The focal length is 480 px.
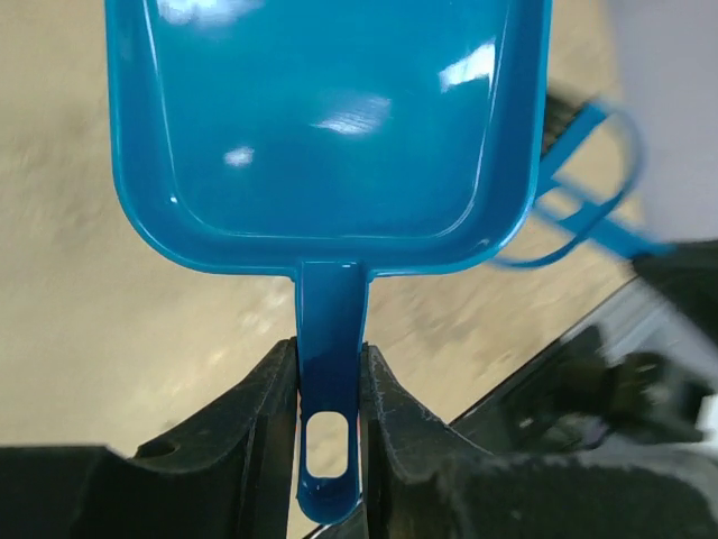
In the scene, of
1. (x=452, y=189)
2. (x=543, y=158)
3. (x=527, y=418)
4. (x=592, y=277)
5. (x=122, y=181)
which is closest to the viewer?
(x=122, y=181)

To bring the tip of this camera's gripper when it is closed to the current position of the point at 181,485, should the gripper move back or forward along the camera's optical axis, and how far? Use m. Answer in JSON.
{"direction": "back", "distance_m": 0.098}

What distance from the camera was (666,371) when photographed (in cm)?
46.5

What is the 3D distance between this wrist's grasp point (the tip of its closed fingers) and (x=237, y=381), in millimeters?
230

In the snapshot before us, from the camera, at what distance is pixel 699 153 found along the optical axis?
630 mm

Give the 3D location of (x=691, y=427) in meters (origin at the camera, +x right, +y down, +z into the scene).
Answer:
(0.308, 0.146, 0.443)

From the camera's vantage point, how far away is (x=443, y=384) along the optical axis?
0.476 meters

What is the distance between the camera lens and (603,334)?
63.1 cm

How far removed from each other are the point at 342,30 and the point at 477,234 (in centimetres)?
7.2

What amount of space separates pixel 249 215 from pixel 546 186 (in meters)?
0.178

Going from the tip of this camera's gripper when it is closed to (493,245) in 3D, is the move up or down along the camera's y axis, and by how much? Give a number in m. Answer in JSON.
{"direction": "up", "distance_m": 0.033}

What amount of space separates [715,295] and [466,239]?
19.9cm

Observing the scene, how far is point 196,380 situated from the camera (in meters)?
0.338

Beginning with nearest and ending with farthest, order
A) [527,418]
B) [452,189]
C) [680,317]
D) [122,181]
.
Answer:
1. [122,181]
2. [452,189]
3. [680,317]
4. [527,418]

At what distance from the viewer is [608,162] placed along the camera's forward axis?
641mm

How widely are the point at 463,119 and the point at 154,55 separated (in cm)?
9.3

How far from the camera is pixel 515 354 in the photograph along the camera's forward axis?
1.762ft

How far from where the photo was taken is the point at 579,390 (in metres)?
0.535

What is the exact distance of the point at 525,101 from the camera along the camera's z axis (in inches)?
5.56

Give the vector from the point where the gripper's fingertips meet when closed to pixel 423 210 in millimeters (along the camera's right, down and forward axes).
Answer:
(30, -44, 4)

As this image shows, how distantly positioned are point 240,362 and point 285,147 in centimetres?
24.5

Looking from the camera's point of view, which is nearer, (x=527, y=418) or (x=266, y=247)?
(x=266, y=247)

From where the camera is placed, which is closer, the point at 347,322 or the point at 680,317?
the point at 347,322

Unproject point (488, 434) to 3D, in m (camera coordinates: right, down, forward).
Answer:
(0.137, 0.174, 0.510)

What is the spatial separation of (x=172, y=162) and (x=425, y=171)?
0.076 meters

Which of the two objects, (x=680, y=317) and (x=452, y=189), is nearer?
(x=452, y=189)

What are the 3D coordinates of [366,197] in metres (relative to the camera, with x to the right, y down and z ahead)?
(0.002, -0.022, 0.150)
